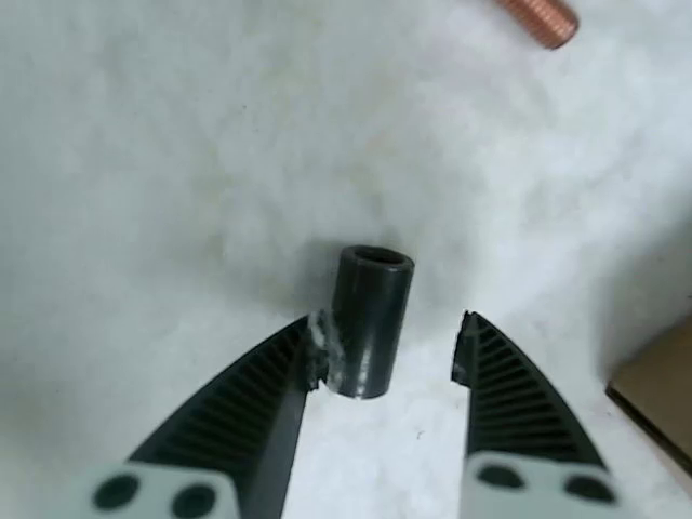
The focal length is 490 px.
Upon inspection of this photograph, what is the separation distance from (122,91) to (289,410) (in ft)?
0.268

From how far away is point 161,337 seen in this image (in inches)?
5.01

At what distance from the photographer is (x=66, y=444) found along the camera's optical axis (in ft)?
0.432

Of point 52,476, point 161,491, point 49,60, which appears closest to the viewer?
point 161,491

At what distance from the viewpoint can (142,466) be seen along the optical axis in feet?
0.259

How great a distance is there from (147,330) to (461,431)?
0.091 meters

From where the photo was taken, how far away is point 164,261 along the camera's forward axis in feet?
0.402

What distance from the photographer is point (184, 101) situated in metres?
0.114

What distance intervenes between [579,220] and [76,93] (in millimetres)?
127

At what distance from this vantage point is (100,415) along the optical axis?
131 mm

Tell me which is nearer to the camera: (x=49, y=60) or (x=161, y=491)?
(x=161, y=491)

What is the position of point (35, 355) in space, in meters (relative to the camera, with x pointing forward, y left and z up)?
(0.125, 0.082, -0.024)

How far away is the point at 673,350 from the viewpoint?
0.135 metres

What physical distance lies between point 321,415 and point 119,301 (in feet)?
0.203

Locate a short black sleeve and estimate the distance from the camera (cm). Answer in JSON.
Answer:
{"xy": [370, 321], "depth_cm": 11.7}

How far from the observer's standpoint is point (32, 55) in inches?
4.30

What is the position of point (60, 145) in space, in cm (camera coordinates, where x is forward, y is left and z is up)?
(11.4, 6.9, 2.7)
